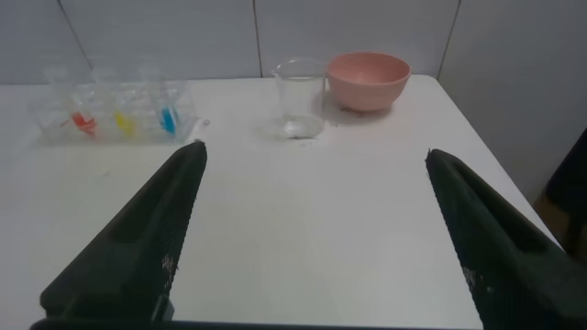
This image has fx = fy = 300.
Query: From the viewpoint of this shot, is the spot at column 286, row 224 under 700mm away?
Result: yep
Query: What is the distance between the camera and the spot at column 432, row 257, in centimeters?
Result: ~31.9cm
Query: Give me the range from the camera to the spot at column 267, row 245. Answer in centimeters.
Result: ~34.1cm
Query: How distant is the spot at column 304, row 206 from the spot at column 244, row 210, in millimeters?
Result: ~78mm
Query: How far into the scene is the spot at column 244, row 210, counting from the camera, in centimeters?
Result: ~38.3cm
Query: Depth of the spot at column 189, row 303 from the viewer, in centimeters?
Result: ~29.2cm
